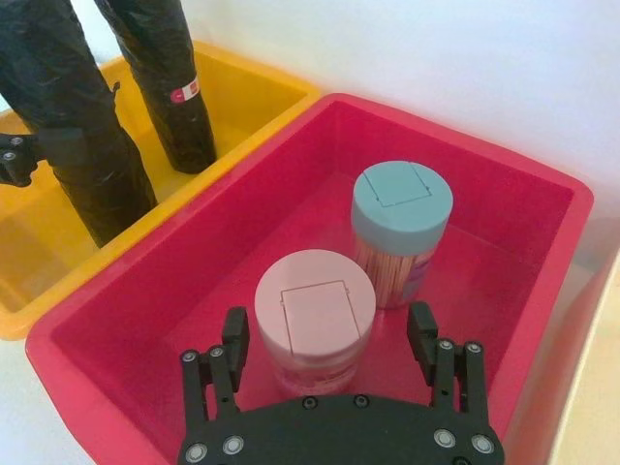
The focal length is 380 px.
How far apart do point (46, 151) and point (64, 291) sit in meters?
0.067

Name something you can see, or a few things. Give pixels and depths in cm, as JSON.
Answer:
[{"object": "pink-lidded jar", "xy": [315, 308], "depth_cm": 14.5}, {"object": "red bin", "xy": [465, 194], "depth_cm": 24.7}]

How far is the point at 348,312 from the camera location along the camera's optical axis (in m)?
0.143

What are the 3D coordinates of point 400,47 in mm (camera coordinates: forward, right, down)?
(239, 56, -117)

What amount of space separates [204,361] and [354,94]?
8.60 inches

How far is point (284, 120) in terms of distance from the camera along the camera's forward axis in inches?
10.05

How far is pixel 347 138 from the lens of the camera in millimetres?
280

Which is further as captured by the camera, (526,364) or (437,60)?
(437,60)

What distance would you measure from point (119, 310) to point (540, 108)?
0.249 m

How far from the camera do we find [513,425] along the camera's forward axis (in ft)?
0.639

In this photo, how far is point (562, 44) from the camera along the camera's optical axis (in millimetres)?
186

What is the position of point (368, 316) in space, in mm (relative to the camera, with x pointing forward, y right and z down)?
(142, 21, 31)

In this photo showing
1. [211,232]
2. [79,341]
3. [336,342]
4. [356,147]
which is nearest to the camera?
[336,342]

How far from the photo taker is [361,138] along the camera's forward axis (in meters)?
0.272

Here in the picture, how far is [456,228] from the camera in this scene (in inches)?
10.51

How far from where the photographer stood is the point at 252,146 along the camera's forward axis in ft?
0.785

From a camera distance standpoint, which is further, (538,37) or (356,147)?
(356,147)

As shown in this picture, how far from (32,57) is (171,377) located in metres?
0.170
